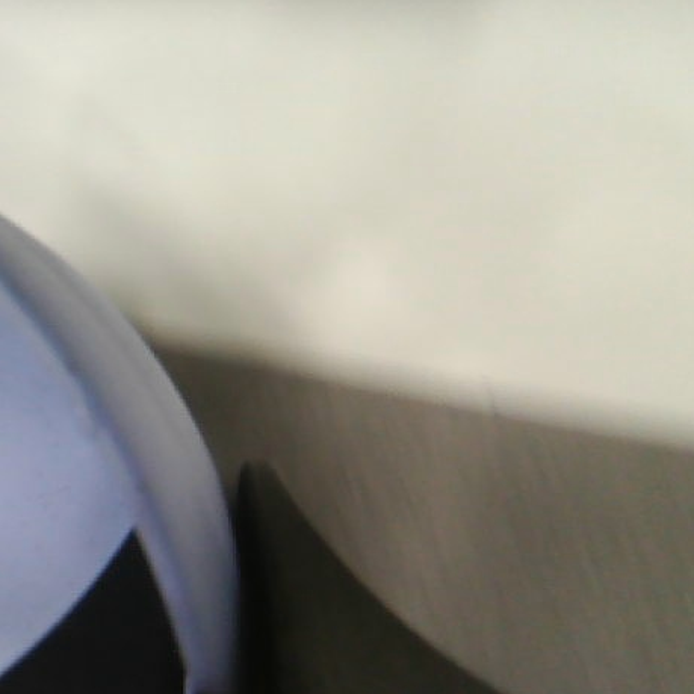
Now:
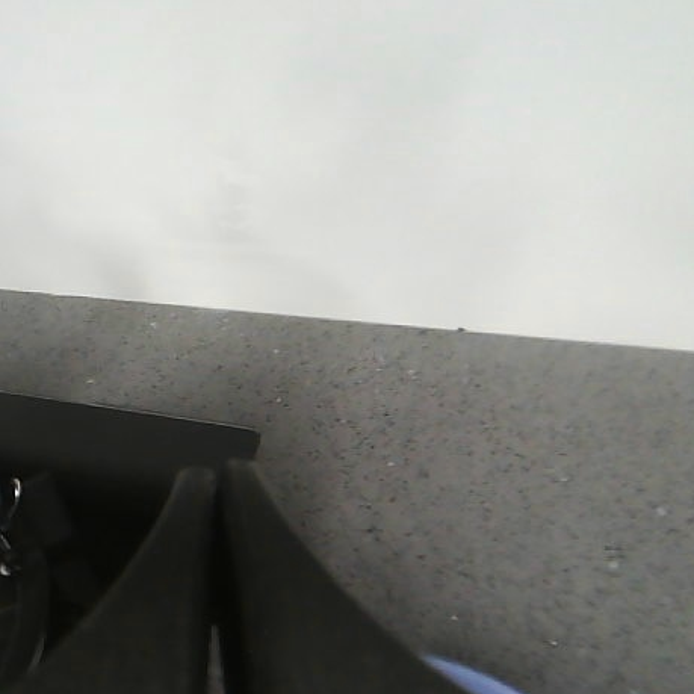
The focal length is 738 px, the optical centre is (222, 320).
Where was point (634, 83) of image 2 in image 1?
out of view
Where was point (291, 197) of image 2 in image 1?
[310, 229]
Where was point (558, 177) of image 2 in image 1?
[615, 243]
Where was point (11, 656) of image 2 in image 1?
out of view
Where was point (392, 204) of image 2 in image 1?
[423, 250]
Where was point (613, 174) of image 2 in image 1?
[676, 246]
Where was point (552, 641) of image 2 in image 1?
out of view
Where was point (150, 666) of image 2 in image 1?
on the gripper
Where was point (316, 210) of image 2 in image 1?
[337, 246]
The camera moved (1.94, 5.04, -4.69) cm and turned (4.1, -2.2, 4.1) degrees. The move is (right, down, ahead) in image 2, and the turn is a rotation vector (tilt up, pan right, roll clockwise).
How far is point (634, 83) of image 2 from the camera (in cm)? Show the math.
In image 1: out of view, so can't triangulate
Estimated depth ≈ 35.5 cm
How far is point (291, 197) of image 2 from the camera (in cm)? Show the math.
In image 1: (310, 229)
Lens distortion: small
With the camera's turn undone = (310, 229) rotated by (-4.1, 2.2, -4.1) degrees = (333, 275)
Disparity in y = 275 - 197 = 78 px
Pixels from centre = 275 - 320 = -45 px
Depth = (focal length · move down - pixels from centre · move ahead) / disparity = (738 · 5.04 - (-45) · (-4.69)) / 78 = (3719.52 - 211.05) / 78 = 3508.47 / 78 = 45.0 cm
